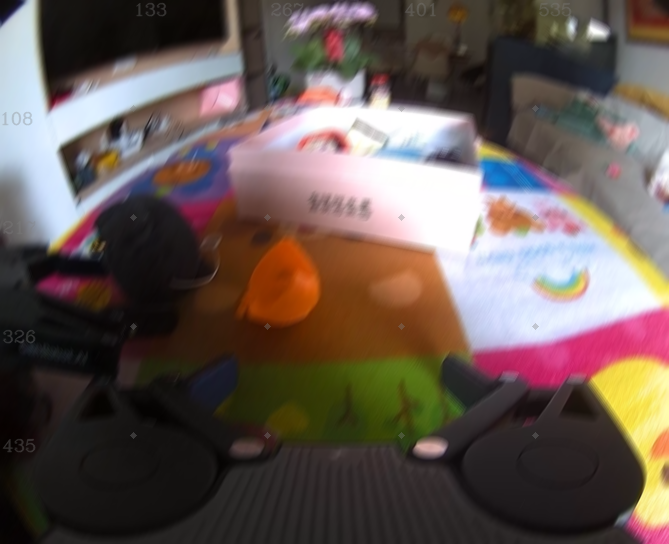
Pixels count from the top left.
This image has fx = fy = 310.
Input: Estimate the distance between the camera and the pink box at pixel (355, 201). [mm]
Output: 220
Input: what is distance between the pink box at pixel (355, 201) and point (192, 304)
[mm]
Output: 136
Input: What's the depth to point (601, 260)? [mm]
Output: 198
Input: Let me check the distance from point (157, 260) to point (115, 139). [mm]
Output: 2064
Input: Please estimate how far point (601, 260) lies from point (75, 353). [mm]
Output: 356
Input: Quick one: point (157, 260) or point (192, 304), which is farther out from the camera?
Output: point (192, 304)
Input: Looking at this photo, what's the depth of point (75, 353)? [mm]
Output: 91
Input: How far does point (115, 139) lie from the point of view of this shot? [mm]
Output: 1459
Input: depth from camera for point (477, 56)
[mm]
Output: 3051
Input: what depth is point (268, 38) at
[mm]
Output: 2352
